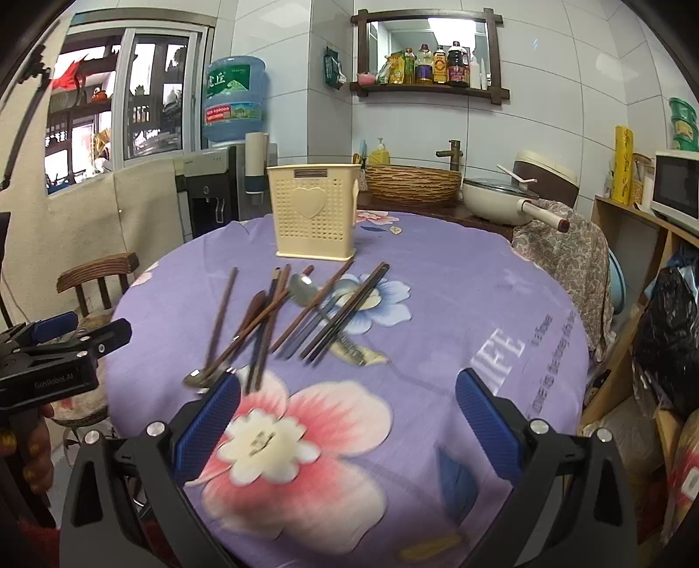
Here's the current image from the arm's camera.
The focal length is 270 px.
1. Does the point at (362,105) appear deeper in the image than the point at (330,88)? Write 1 for yes and 0 for no.
1
2. Straight-line distance, the point at (541,293) to the point at (241,270)?
distance from the point at (541,293) to the point at (241,270) is roughly 46.5 centimetres
3. Checking: how far is the point at (288,297) from my camera right now?
In this image, the depth of the point at (288,297) is roughly 32.7 centimetres.
4. Does the point at (330,432) lie farther from the camera than the point at (241,270)? Write 1 for yes and 0 for no.
0
